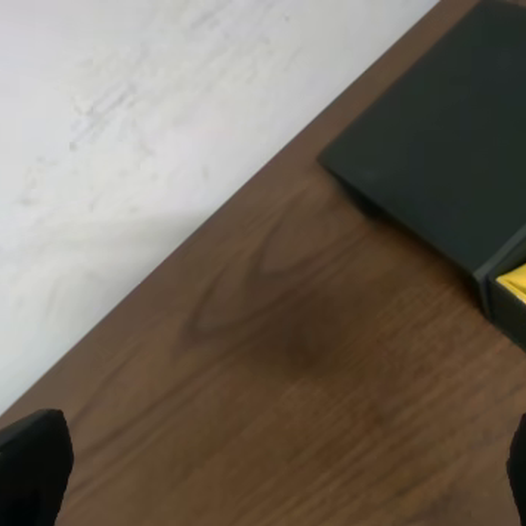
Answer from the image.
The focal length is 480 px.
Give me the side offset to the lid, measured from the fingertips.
13.6 centimeters right
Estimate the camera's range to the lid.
Around 33.7 centimeters
